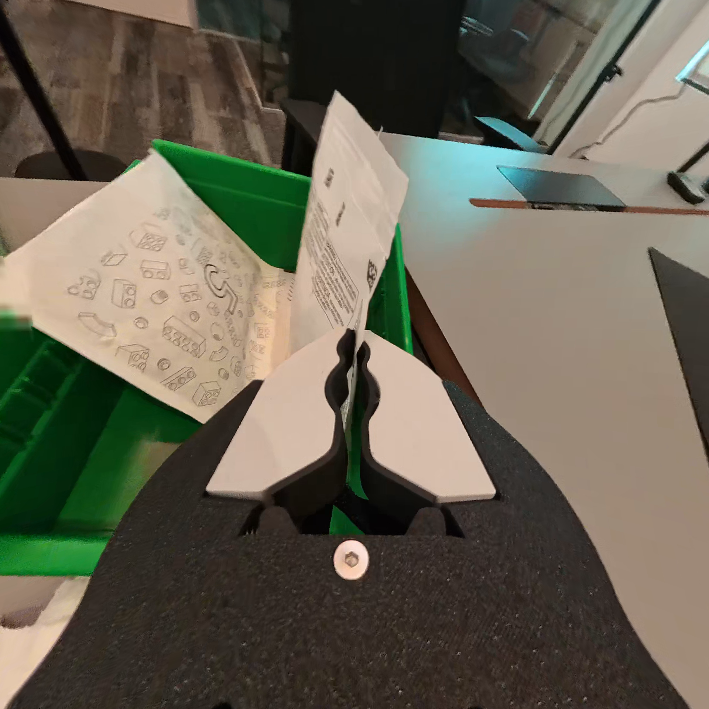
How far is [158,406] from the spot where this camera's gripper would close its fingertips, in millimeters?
183

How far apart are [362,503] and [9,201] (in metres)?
0.493

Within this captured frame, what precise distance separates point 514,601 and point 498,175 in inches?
22.41

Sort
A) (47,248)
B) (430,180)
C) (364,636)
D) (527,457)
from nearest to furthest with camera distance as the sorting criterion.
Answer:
(364,636), (527,457), (47,248), (430,180)

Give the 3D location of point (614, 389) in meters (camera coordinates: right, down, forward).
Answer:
(0.238, 0.032, 0.272)

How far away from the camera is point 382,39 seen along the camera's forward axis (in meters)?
0.689

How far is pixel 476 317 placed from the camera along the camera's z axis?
0.919 feet

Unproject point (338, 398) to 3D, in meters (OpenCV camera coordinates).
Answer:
(-0.006, 0.015, 0.104)

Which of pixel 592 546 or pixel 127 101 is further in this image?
pixel 127 101

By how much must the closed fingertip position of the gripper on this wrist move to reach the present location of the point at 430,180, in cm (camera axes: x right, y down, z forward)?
(10.3, -22.7, 26.1)

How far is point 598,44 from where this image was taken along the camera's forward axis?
2497mm

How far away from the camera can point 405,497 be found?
6.7 centimetres

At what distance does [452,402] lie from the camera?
0.284 ft

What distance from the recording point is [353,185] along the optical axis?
13.3cm

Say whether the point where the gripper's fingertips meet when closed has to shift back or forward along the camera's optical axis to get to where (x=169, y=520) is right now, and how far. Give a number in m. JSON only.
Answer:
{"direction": "back", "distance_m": 0.085}

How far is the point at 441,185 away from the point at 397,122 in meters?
0.572

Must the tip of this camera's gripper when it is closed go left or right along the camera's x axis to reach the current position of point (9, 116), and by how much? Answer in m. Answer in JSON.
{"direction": "left", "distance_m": 1.613}

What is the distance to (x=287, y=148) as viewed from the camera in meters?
0.750

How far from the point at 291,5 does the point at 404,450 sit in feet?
2.962

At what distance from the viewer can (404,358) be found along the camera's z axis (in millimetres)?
106

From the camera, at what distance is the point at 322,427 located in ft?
0.258

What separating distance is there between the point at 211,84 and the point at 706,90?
369.4cm

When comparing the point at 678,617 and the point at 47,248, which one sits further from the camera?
the point at 678,617

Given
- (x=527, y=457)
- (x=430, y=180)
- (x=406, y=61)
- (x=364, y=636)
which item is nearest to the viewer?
(x=364, y=636)

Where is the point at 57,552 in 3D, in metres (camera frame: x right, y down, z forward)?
(-0.140, 0.093, 0.140)

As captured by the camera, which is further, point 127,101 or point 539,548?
point 127,101

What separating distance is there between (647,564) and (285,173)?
0.394 meters
